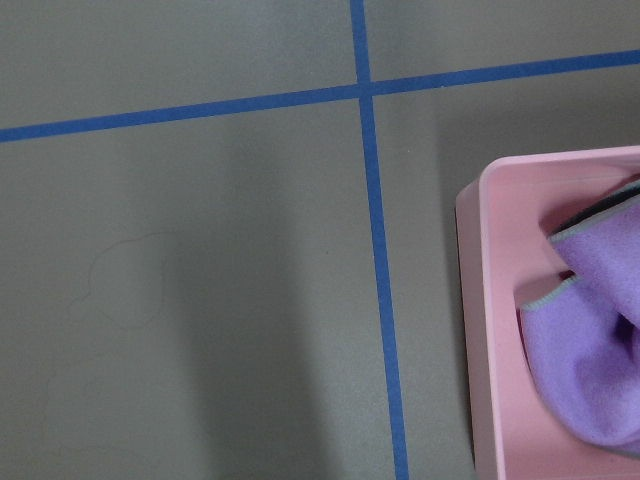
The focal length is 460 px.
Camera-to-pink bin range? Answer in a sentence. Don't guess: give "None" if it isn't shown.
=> The pink bin sits about 34.0 cm away.
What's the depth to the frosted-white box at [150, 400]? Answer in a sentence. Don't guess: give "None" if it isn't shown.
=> None
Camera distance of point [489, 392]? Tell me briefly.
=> About 25.8 cm from the camera.
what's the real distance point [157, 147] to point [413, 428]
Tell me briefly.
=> 29.1 cm or so.
